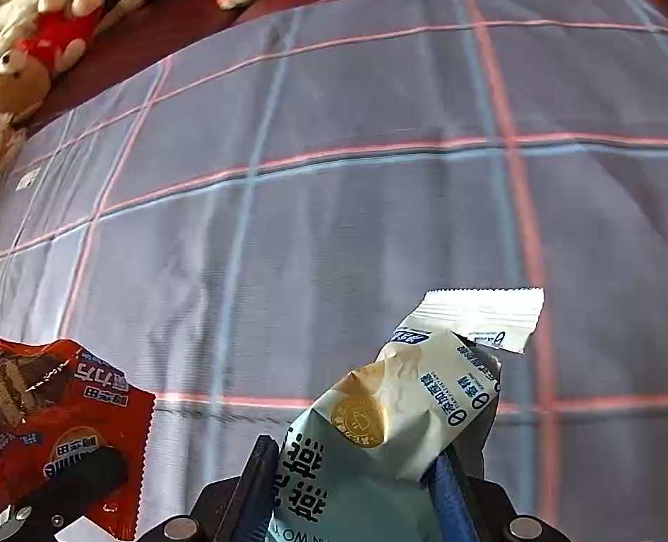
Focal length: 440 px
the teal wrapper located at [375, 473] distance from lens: 100 mm
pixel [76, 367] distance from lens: 139 mm
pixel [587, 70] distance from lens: 258 mm
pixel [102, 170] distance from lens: 393 mm
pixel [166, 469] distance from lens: 219 mm
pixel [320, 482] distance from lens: 100 mm
